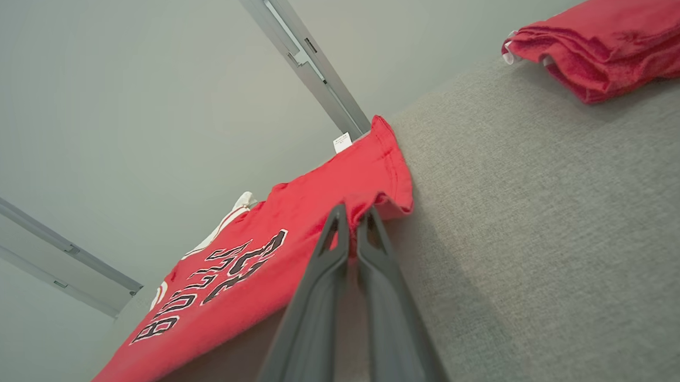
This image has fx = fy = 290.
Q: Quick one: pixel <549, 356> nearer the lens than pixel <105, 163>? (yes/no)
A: yes
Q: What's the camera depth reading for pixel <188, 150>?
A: approximately 67.9 centimetres
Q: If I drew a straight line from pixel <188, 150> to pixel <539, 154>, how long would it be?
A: approximately 69.6 centimetres
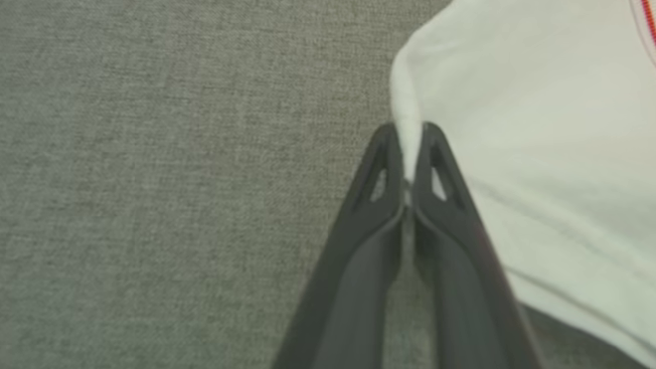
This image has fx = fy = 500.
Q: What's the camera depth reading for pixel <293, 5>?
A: approximately 16.2 centimetres
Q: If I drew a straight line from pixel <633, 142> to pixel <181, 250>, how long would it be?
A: approximately 13.2 centimetres
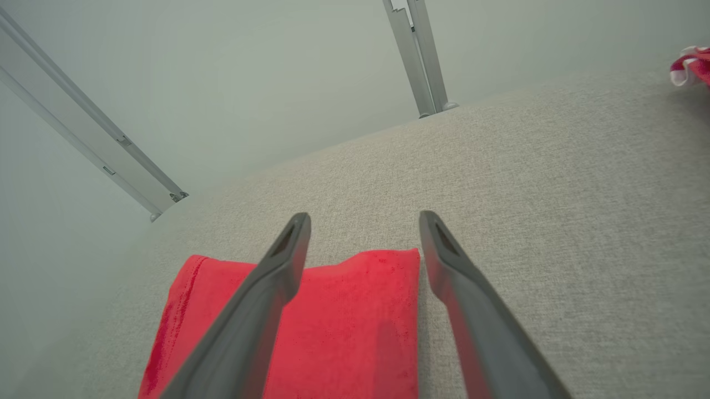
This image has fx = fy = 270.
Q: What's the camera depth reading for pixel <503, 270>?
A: approximately 17.1 centimetres
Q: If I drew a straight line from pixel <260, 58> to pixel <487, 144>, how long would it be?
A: approximately 53.0 centimetres
